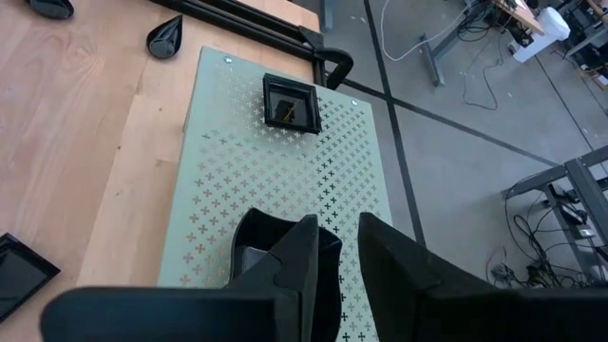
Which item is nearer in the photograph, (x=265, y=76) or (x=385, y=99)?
(x=265, y=76)

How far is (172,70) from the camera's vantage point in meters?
0.490

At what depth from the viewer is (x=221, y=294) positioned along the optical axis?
0.113ft

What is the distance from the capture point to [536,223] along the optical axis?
243.3 centimetres

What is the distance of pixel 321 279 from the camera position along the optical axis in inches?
9.70

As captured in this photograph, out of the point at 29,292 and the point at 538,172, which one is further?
the point at 538,172

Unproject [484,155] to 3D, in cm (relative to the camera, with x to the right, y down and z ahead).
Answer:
(149.6, -15.3, 255.3)

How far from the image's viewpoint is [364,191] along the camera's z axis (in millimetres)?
349

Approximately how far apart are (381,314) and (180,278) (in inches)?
7.29

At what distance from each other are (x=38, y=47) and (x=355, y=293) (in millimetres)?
505

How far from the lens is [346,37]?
2.426 metres

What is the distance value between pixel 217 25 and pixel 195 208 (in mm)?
457

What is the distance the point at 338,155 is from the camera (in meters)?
0.357

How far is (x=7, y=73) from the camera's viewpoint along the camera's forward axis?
1.233 feet

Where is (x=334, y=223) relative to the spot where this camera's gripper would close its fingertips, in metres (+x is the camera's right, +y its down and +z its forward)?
(0.020, 0.032, 0.203)

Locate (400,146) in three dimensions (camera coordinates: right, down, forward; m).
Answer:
(0.648, -0.182, 2.086)

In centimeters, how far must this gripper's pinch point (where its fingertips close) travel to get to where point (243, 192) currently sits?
18.3

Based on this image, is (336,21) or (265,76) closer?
(265,76)

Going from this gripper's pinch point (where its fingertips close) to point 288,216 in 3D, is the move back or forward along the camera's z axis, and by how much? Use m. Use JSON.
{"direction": "forward", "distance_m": 0.182}

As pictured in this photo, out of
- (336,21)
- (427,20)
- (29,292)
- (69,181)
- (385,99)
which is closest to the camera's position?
(29,292)

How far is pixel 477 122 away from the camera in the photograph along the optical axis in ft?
9.103

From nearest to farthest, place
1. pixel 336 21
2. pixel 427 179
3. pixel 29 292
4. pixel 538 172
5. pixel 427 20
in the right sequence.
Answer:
pixel 29 292, pixel 427 179, pixel 336 21, pixel 538 172, pixel 427 20

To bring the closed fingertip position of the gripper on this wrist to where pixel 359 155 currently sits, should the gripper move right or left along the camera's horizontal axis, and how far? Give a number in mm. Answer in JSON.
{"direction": "right", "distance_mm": 56}

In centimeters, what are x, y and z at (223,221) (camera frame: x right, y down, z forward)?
(-6.8, 4.1, 25.9)

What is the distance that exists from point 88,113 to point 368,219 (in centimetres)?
43.6

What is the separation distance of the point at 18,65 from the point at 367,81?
2.124 metres

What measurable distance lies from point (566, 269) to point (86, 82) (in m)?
3.035
